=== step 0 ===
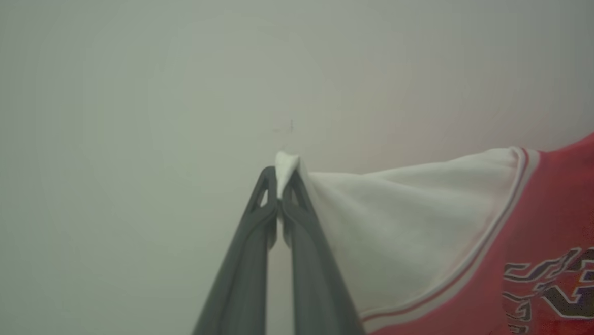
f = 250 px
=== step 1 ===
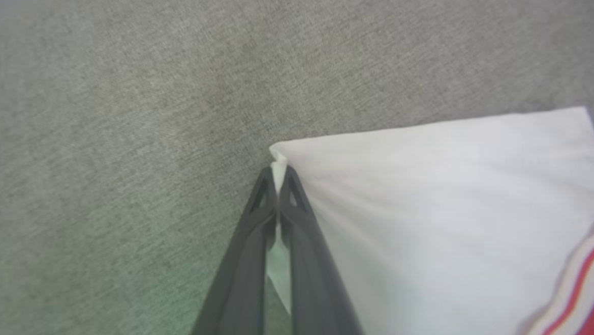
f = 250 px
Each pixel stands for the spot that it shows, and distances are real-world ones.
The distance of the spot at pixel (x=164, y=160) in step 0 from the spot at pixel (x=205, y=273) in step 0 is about 13.2 centimeters.
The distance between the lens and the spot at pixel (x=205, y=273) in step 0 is 27.7 centimeters.
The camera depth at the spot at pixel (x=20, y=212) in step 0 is 25.1 centimeters.
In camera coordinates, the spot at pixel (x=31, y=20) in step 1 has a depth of 9.2 centimeters.
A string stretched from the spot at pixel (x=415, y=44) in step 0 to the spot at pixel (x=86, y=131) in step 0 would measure 34.5 centimeters.
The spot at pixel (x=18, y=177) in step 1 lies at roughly 9.1 centimeters from the camera.
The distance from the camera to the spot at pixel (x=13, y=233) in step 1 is 9.2 centimeters.
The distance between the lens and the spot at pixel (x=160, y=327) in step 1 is 9.2 centimeters.
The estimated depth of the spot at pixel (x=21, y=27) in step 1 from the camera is 9.1 centimeters.
